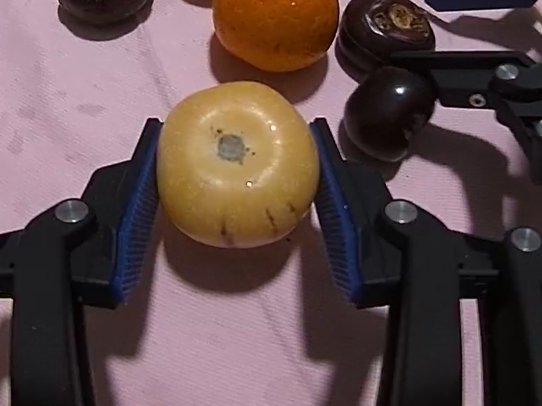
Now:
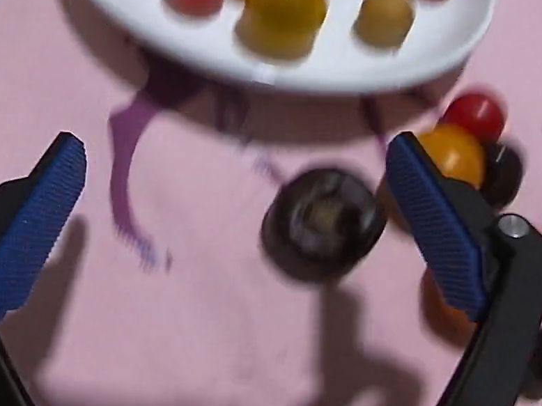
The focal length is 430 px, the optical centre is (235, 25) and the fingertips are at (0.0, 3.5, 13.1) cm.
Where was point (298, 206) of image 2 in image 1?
out of view
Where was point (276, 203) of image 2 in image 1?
out of view
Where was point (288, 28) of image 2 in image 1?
out of view
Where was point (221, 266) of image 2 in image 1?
[27, 27]
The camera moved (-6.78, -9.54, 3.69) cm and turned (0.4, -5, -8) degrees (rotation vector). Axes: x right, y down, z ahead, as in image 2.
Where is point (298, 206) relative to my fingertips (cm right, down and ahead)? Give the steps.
Same point in image 1: out of view, so can't triangulate
Depth by eye: about 13.7 cm
Right of the camera: about 2.2 cm
Down from the camera: about 6.2 cm
From the fingertips = (right, down, depth) - fingertips = (2.2, 6.2, 13.7) - (0.0, 3.5, 13.1) = (2.2, 2.7, 0.6) cm
Between the fingers? no
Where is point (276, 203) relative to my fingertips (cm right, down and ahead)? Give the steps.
Same point in image 1: out of view, so can't triangulate
Depth by eye: about 14.1 cm
Right of the camera: about 1.4 cm
Down from the camera: about 6.2 cm
From the fingertips = (right, down, depth) - fingertips = (1.4, 6.2, 14.1) - (0.0, 3.5, 13.1) = (1.4, 2.7, 1.0) cm
Between the fingers? no
